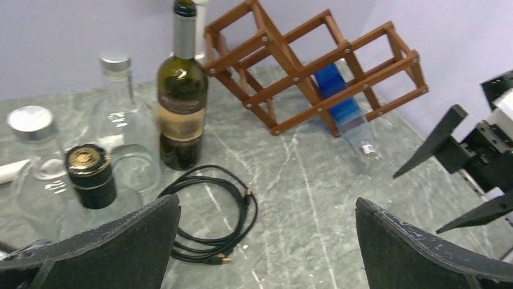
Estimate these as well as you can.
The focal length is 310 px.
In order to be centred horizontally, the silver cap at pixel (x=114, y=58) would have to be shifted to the right.
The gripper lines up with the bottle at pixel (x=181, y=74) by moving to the left.
